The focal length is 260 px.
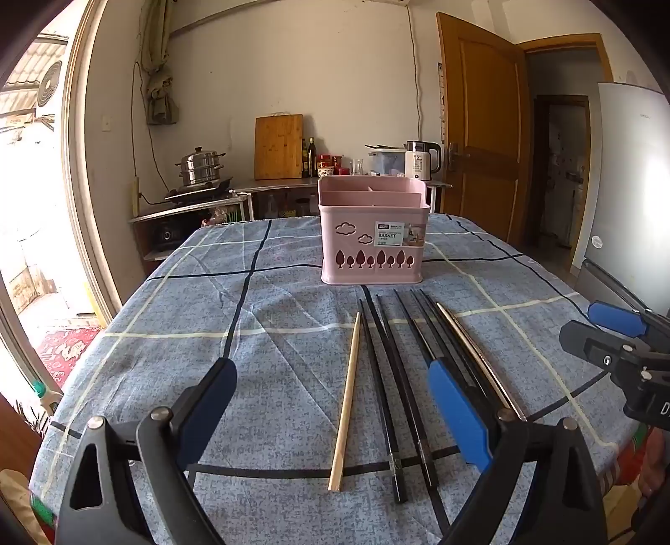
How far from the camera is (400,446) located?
15.2 centimetres

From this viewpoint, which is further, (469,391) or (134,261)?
(134,261)

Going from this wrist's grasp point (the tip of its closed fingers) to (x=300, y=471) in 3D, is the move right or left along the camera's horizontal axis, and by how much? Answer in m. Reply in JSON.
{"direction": "left", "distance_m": 0.020}

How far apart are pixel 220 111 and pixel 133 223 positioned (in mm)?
902

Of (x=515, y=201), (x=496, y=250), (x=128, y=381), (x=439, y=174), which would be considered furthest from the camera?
(x=515, y=201)

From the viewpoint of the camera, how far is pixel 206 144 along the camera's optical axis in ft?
4.52

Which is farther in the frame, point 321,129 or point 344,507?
point 321,129

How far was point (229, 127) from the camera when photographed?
53.17 inches

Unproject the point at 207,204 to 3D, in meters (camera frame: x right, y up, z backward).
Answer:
(-0.610, 0.415, -1.124)

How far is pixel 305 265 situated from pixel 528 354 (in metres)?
0.33

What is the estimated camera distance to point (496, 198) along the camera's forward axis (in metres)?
1.43

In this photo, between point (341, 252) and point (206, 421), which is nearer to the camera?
point (206, 421)

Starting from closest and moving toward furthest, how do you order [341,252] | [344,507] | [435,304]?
[344,507]
[435,304]
[341,252]

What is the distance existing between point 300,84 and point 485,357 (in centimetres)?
177.4

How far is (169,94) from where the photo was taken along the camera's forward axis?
111.8cm

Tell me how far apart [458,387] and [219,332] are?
0.817ft

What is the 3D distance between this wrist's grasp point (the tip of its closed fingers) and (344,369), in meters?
0.10

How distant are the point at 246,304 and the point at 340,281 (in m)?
0.13

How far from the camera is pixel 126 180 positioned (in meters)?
0.98

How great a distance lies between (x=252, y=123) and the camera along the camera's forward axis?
1.36m

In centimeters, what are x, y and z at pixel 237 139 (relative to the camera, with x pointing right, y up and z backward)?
(-61.4, 96.9, -140.3)

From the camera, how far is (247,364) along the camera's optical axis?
223 millimetres

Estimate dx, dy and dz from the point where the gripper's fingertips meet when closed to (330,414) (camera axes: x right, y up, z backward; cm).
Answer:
(-0.1, -6.1, -4.8)

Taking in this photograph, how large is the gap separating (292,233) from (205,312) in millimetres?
303

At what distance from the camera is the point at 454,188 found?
4.492 feet

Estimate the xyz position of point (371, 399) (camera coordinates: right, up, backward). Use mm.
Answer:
(32, -89, -191)

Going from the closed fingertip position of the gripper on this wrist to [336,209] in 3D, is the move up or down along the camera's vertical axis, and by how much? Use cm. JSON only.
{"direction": "up", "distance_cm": 13.1}
